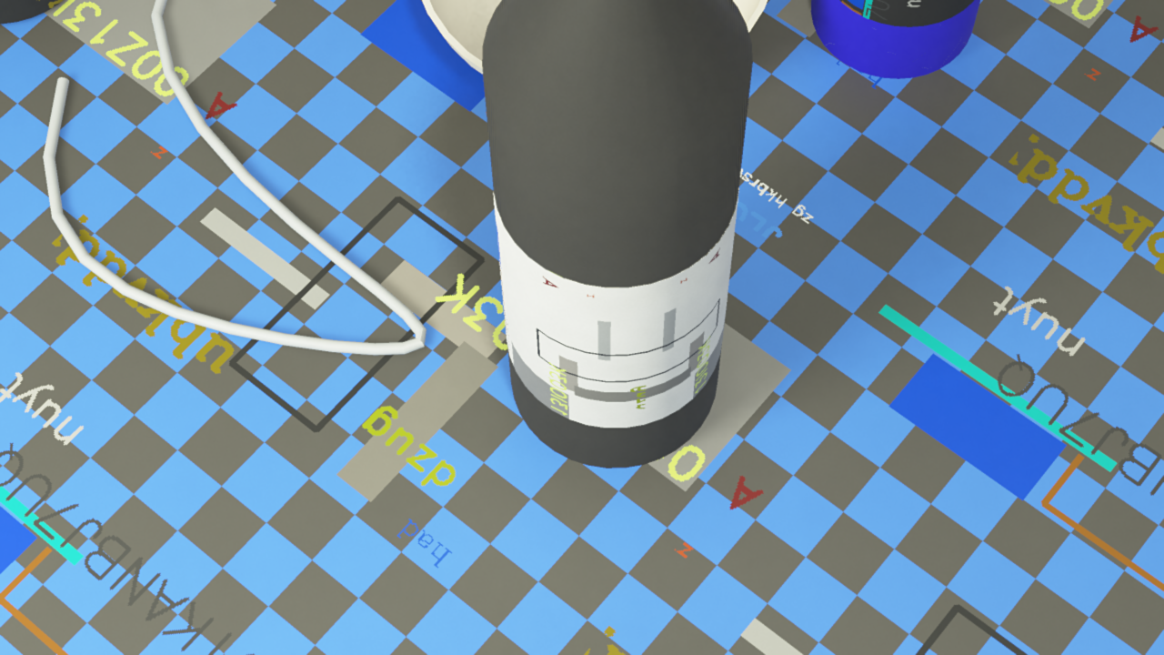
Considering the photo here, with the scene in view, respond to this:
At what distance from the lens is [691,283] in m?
0.73

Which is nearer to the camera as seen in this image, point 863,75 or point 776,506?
point 776,506

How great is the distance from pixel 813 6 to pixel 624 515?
0.27 meters

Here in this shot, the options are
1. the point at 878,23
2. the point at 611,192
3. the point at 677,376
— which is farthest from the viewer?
the point at 878,23

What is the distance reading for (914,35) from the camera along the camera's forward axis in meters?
0.92

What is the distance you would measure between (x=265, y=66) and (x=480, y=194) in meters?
0.12

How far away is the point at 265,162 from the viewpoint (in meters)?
0.93

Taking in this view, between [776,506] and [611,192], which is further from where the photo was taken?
[776,506]

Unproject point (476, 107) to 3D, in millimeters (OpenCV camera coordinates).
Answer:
(-48, -100, 940)

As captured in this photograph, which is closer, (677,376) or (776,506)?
(677,376)

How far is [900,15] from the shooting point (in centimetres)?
90.3

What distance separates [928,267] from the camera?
0.90 metres

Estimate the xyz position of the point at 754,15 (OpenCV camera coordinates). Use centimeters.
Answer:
(7.5, -13.6, 90.1)

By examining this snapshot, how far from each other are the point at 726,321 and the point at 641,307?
0.16 metres

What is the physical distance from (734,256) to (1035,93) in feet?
0.54

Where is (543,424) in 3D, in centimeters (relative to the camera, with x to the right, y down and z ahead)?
(-1.6, 4.0, 84.5)

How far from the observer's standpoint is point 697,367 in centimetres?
80.4

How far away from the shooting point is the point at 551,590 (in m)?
0.83

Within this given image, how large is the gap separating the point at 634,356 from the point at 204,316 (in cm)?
21.8

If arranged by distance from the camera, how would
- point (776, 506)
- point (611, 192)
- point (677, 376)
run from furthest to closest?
point (776, 506) > point (677, 376) > point (611, 192)

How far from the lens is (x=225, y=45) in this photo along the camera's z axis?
95.8cm

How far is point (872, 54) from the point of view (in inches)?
36.71
